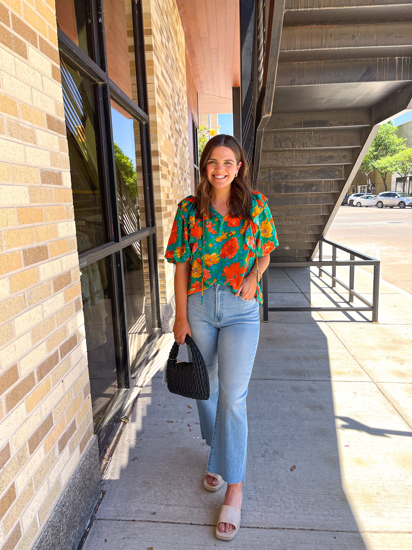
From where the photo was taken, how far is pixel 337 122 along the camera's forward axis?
5910mm

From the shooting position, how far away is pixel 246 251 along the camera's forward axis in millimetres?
2188

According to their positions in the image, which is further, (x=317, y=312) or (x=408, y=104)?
(x=317, y=312)

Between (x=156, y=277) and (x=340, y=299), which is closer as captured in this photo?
(x=156, y=277)

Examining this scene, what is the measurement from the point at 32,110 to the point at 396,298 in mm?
6457

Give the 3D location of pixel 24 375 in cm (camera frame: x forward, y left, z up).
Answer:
(156, 69, -38)

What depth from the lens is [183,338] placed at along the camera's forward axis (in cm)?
229

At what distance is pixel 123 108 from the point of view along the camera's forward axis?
3.88 meters

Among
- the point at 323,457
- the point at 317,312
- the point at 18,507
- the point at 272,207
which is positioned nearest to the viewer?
the point at 18,507

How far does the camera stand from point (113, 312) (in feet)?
10.8

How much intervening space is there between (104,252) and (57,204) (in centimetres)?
105

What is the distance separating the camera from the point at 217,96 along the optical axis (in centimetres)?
1502

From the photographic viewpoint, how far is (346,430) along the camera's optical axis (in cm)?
303

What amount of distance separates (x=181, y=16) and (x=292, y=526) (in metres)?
8.10

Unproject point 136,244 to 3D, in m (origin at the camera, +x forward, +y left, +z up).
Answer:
(4.31, 0.72, 0.31)

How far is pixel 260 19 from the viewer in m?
4.56

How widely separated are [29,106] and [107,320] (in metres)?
1.93

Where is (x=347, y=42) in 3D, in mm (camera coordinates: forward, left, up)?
(4148, -1423, 2333)

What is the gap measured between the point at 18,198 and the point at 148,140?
339 cm

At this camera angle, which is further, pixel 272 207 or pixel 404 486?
pixel 272 207

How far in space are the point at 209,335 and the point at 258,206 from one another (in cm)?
74

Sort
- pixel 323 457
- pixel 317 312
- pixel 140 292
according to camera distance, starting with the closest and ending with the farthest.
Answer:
pixel 323 457 < pixel 140 292 < pixel 317 312

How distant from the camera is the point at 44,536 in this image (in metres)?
1.70
